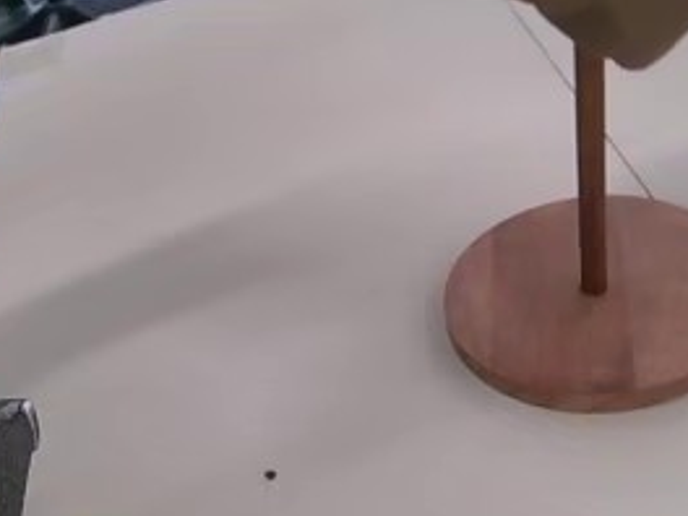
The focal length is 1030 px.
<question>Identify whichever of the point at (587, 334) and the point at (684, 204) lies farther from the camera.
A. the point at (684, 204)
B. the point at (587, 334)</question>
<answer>A</answer>
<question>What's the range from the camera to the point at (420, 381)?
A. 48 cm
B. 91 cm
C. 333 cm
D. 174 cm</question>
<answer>A</answer>
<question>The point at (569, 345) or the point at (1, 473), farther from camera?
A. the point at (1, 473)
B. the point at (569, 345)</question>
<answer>B</answer>
